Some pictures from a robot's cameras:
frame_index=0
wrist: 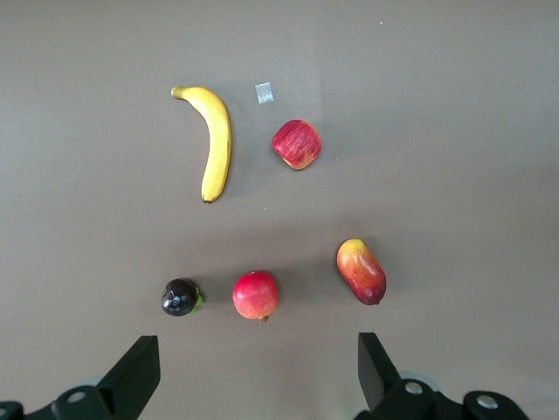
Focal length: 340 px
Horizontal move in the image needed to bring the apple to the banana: left.
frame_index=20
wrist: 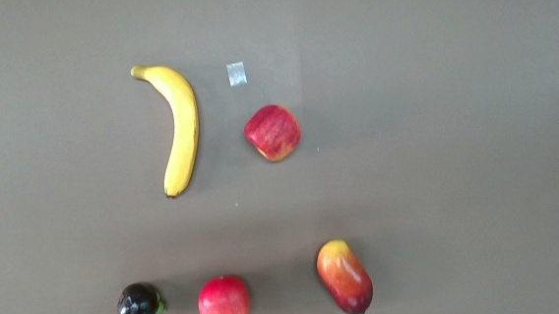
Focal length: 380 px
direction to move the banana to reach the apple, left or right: right
